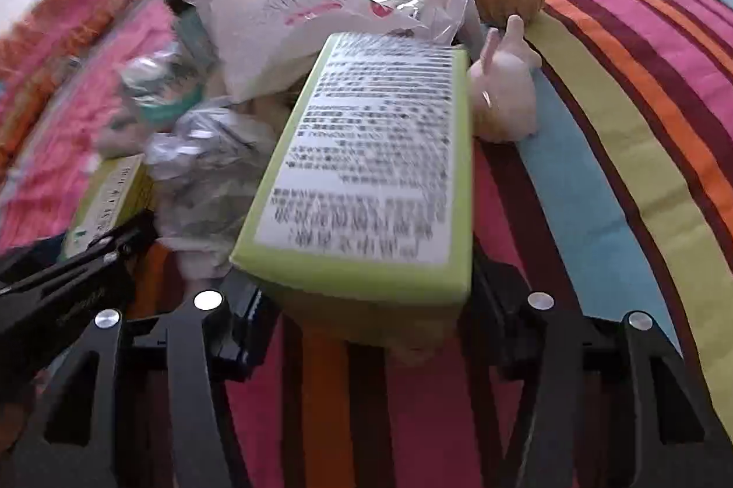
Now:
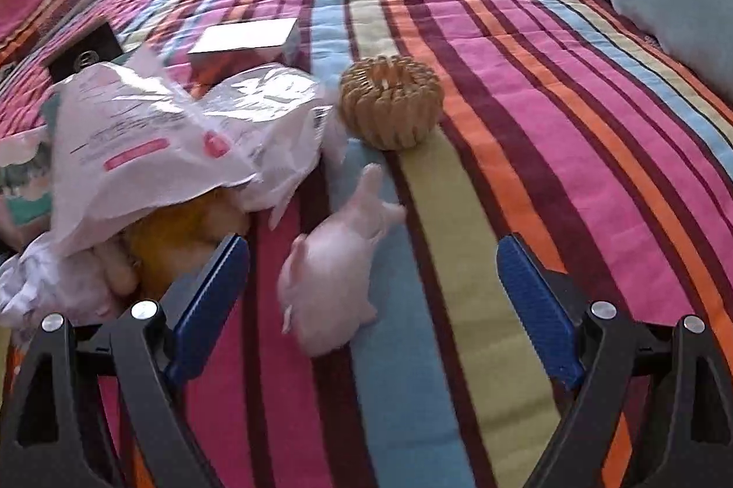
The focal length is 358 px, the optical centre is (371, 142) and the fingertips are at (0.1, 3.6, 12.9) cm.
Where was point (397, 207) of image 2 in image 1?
[535, 52]
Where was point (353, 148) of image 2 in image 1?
[480, 26]
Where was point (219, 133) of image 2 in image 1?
[380, 3]
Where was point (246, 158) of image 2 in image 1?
[409, 16]
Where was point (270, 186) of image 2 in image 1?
[433, 35]
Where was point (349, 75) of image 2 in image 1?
out of view
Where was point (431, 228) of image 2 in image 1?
[560, 71]
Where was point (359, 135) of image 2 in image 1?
[484, 13]
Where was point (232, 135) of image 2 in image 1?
[391, 5]
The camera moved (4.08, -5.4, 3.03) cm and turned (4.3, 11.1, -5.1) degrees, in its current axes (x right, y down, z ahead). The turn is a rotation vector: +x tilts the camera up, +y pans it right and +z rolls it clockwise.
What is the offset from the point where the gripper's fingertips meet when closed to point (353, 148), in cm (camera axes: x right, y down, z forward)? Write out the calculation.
Same point in image 1: (480, 26)
Lens distortion: too large to triangulate
Depth by eye ≈ 19.1 cm
Right of the camera = (x - centre x) · depth / focal length = (353 - 371) · 19.1 / 358 = -1.0 cm
Down from the camera = (y - centre y) · depth / focal length = (148 - 142) · 19.1 / 358 = 0.3 cm
From the fingertips = (right, down, depth) - fingertips = (-1.0, 0.3, 19.1) - (0.1, 3.6, 12.9) = (-1.1, -3.3, 6.2) cm
Between the fingers? no
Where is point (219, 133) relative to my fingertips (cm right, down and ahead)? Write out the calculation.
Same point in image 1: (380, 3)
Lens distortion: too large to triangulate
Depth by eye ≈ 14.2 cm
Right of the camera ≈ -6.4 cm
Down from the camera ≈ -0.4 cm
From the fingertips = (right, down, depth) - fingertips = (-6.4, -0.4, 14.2) - (0.1, 3.6, 12.9) = (-6.5, -4.0, 1.3) cm
Between the fingers? no
